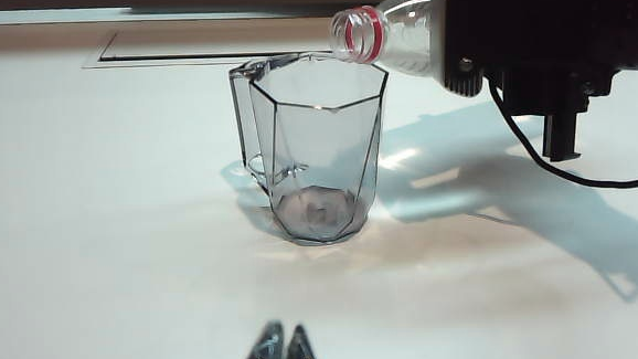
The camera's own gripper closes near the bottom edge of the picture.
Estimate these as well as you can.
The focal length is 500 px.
Operator: Looking at the gripper, is the bottle off to its left or its right?
Robot: right
Operator: Estimate the distance from the camera to the bottle.
Robot: 0.317 meters
